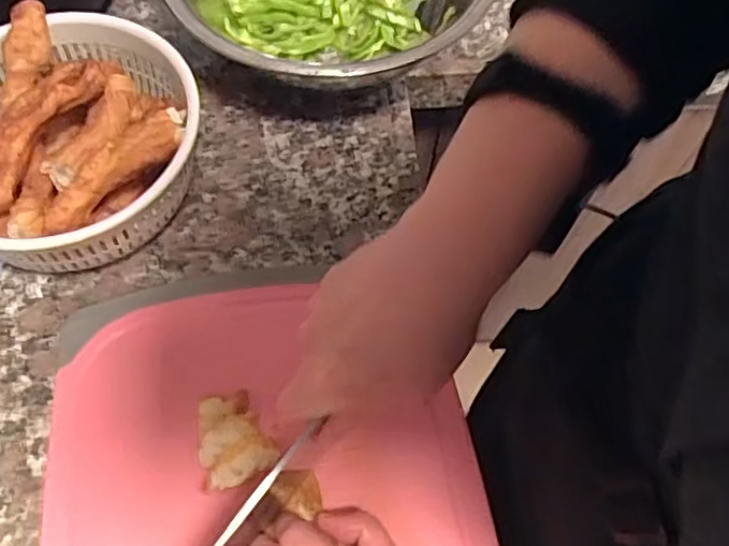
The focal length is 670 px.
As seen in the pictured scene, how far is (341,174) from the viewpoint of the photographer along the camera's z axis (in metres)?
0.545

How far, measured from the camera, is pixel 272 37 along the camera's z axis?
591 millimetres

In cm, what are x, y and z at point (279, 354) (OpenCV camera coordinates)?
(-6.1, 5.7, 46.4)

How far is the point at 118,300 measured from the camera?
1.532ft

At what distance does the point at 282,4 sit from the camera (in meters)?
0.603

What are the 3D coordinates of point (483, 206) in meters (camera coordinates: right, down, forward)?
(0.051, -0.029, 0.294)

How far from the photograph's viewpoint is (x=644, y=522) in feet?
0.975

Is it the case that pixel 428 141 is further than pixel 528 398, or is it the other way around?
pixel 428 141

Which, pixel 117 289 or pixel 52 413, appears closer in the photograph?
pixel 52 413

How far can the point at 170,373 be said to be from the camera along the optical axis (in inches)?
17.68

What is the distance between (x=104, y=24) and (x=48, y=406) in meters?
0.293

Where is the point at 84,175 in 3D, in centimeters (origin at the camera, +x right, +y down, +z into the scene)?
(-19.2, -6.7, 44.0)

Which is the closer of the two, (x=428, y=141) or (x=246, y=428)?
(x=246, y=428)

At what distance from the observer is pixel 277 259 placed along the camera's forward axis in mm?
502

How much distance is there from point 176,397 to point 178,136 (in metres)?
0.181

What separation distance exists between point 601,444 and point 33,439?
35.0cm

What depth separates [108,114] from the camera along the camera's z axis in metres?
0.470

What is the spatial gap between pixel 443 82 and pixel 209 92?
208mm

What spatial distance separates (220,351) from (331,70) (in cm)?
21.6

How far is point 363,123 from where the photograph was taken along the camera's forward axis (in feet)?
1.871

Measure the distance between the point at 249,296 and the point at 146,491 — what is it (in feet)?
0.487

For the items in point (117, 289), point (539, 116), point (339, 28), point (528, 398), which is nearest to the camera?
point (539, 116)

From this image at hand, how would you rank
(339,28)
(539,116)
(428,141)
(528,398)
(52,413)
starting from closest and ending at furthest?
1. (539,116)
2. (528,398)
3. (52,413)
4. (339,28)
5. (428,141)
